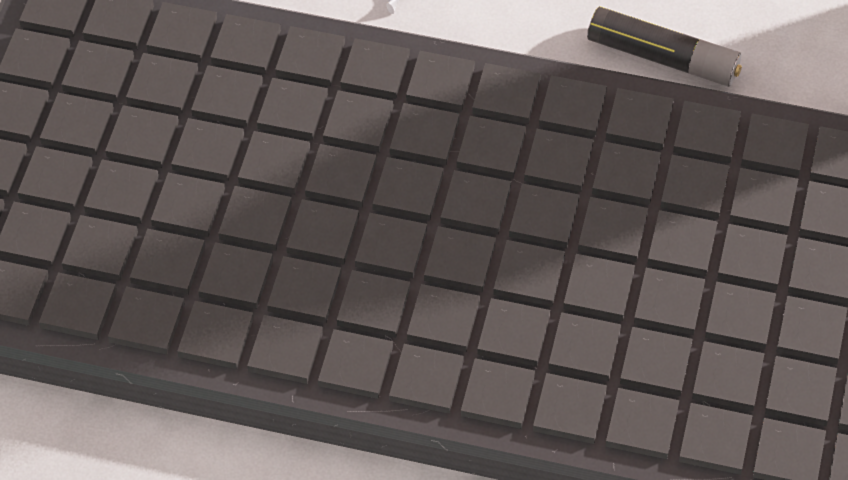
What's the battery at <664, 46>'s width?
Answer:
0.010 m.
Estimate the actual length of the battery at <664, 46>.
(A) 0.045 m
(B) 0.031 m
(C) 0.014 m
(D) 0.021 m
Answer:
(A)
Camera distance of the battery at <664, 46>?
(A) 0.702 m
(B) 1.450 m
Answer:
(A)
